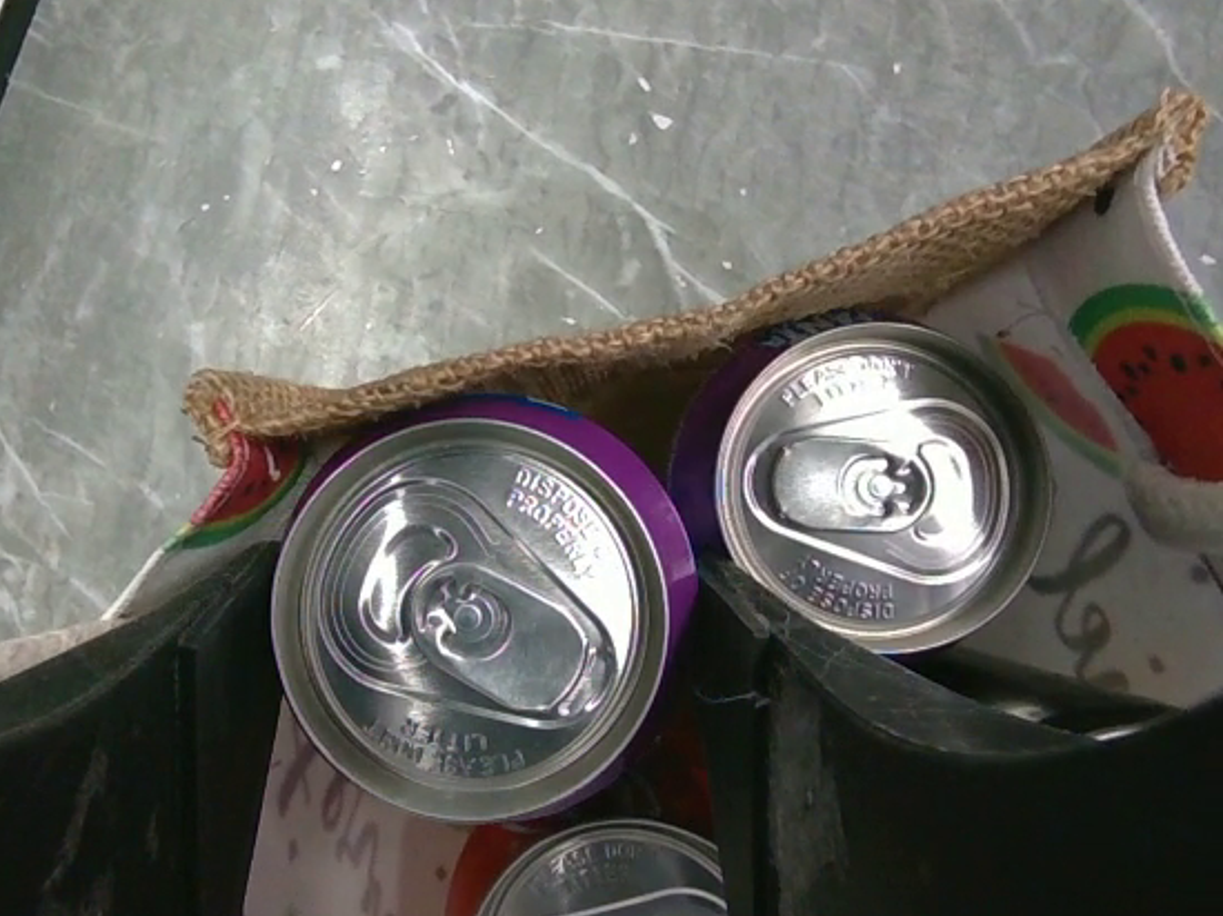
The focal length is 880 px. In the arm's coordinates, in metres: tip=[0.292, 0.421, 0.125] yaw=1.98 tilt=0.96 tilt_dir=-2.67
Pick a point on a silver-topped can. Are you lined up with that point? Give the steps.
Silver-topped can: at (483, 581)
Going straight down, the gripper lands at: (510, 561)
Offset right in the picture ~ 0.001 m
Offset up in the picture ~ -0.001 m
Picture right, in the arm's axes = (cos(yaw), sin(yaw)) = (cos(1.98), sin(1.98)) = (-0.398, 0.917)
Picture up, in the arm's axes = (-sin(yaw), cos(yaw)) = (-0.917, -0.398)
Move = offset right * picture right + offset up * picture up = 0.001 * (-0.398, 0.917) + (-0.001) * (-0.917, -0.398) = (0.001, 0.001) m
Goal = tip + move = (0.292, 0.421) + (0.001, 0.001) = (0.293, 0.422) m
Length of the move = sqrt(0.001**2 + 0.001**2) = 0.001 m
Lined up (within 0.02 m)? 0.001 < 0.02, so yes
